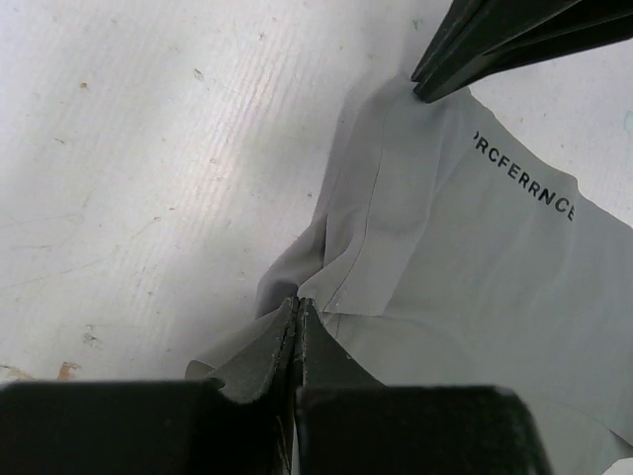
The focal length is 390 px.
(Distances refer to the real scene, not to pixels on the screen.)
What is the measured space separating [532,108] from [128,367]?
9.46 inches

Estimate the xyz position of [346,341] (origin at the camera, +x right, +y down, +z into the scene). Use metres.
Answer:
(0.011, 0.047, 0.180)

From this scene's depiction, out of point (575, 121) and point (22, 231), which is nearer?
point (22, 231)

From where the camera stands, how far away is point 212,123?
0.17 metres

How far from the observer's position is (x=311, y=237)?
176mm

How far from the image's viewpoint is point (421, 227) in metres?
0.18

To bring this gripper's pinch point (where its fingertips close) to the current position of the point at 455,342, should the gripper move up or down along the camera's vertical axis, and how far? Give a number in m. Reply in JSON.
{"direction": "down", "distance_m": 0.027}

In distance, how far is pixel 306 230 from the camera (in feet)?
0.58

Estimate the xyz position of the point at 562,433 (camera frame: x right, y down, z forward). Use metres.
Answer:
(0.133, 0.107, 0.212)

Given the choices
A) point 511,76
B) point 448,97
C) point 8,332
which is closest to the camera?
point 8,332

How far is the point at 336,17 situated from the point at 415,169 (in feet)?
0.27

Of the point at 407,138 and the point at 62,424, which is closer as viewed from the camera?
the point at 62,424

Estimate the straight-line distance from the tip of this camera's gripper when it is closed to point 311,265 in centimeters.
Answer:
2.9

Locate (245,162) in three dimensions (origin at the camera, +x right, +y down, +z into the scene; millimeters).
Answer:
(-34, -35, 171)

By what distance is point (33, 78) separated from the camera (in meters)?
0.15

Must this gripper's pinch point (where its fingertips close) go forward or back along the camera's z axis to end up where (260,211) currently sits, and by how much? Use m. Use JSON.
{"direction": "forward", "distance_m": 0.024}

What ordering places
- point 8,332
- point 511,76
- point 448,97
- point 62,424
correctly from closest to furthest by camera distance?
point 62,424
point 8,332
point 448,97
point 511,76

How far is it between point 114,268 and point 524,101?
0.731ft

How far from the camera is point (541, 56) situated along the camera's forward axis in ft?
0.48

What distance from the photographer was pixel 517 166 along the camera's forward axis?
208 mm

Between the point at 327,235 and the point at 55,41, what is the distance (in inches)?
5.32

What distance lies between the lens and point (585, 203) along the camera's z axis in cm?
22.1

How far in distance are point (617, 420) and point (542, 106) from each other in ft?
0.61

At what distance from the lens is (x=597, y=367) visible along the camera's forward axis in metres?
0.22

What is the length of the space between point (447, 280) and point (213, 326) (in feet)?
0.38

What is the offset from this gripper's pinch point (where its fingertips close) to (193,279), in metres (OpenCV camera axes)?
(-0.047, -0.008, 0.016)
